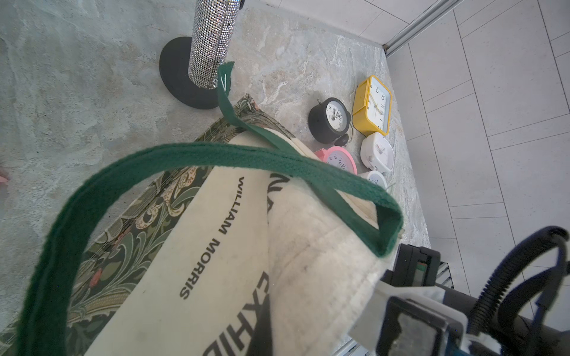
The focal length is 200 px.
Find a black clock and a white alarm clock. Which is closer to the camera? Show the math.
Black clock: pixel (329, 116), depth ≈ 44.1 cm
White alarm clock: pixel (377, 152), depth ≈ 51.2 cm
Comparison: 44.1 < 51.2
Answer: black clock
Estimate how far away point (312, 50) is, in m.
0.494
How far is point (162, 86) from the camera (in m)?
0.309
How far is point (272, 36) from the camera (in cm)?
43.5
